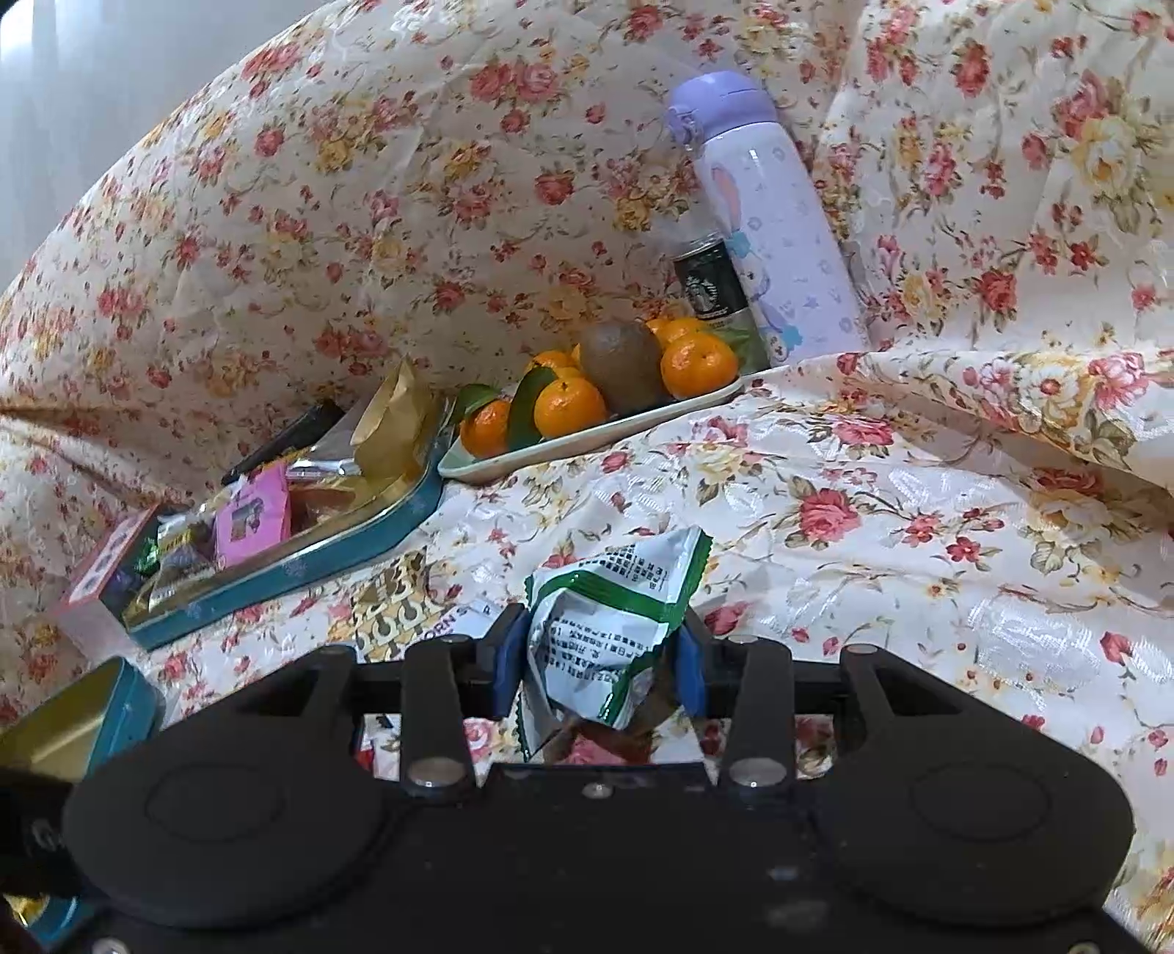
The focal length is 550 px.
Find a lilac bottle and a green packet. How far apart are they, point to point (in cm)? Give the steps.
Lilac bottle: at (723, 117), depth ~ 25.5 cm
Green packet: at (605, 614), depth ~ 12.8 cm
Difference across the image ~ 24.6 cm
Depth difference = 25.5 - 12.8 = 12.7 cm
Total distance = sqrt(difference across the image**2 + depth difference**2) = sqrt(24.6**2 + 12.7**2) = 27.7 cm
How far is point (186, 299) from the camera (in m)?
0.34
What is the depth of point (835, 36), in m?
0.26
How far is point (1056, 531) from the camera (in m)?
0.13
